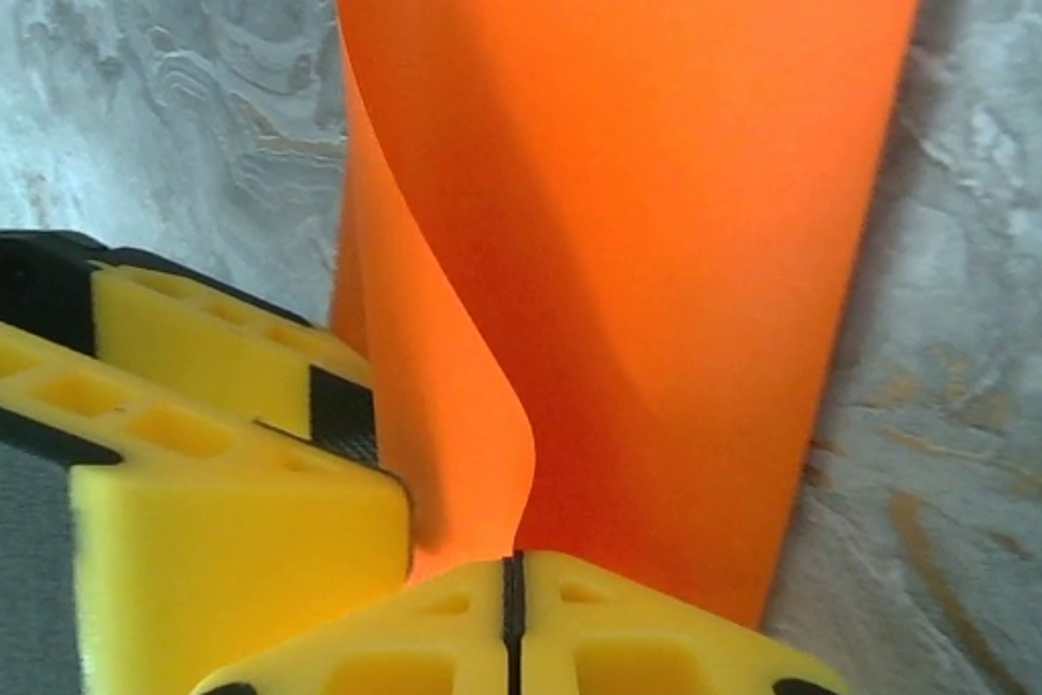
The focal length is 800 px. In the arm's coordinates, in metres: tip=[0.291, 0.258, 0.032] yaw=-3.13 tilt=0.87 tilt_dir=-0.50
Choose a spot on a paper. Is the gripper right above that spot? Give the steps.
Paper: pixel (614, 151)
Spot straight below the gripper: (598, 559)
Gap right in the image ~ 0.005 m
Gap up in the image ~ 0.053 m
Image right, in the arm's axes = (cos(yaw), sin(yaw)) = (cos(-3.13), sin(-3.13)) = (-1.000, -0.012)
Image up, in the arm's axes = (-sin(yaw), cos(yaw)) = (0.012, -1.000)
Move = gap right * image right + gap up * image up = 0.005 * (-1.000, -0.012) + 0.053 * (0.012, -1.000) = (-0.004, -0.053) m
Goal = tip + move = (0.291, 0.258) + (-0.004, -0.053) = (0.287, 0.205) m
Length of the move = sqrt((-0.004)**2 + (-0.053)**2) = 0.053 m
Lined up (within 0.02 m)? 0.053 >= 0.02, so no
